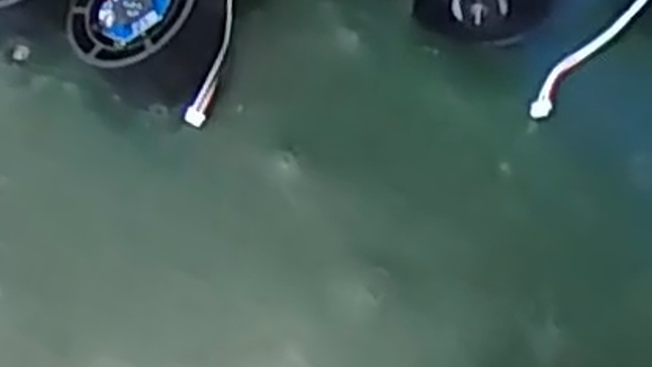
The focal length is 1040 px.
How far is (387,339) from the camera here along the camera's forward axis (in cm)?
33.1

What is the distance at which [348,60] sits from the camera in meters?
0.406

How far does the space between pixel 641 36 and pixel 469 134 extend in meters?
0.082

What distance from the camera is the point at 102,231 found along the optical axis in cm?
35.3

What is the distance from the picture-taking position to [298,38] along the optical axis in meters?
0.412

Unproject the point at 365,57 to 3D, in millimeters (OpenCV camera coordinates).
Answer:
(15, -49, 408)

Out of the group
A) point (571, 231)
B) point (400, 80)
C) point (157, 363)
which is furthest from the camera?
point (400, 80)

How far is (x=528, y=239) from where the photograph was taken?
1.183 ft

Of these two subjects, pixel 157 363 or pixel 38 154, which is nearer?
pixel 157 363

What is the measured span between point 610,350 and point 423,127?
0.333ft

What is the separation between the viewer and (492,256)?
35.5cm

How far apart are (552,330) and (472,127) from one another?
84 millimetres

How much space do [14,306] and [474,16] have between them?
0.190 metres

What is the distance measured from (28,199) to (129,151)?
0.040 metres

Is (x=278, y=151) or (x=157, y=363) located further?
(x=278, y=151)

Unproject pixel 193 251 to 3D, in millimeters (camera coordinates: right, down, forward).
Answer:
(-45, 23, 350)

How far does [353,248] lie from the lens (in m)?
0.353

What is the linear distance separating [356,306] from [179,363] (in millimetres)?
59

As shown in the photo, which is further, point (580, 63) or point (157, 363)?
point (580, 63)

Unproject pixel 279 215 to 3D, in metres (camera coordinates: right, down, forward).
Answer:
(-0.016, 0.011, 0.360)

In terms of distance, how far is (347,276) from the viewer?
0.346 metres

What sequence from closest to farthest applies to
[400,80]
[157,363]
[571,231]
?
[157,363], [571,231], [400,80]

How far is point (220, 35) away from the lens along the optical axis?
390mm
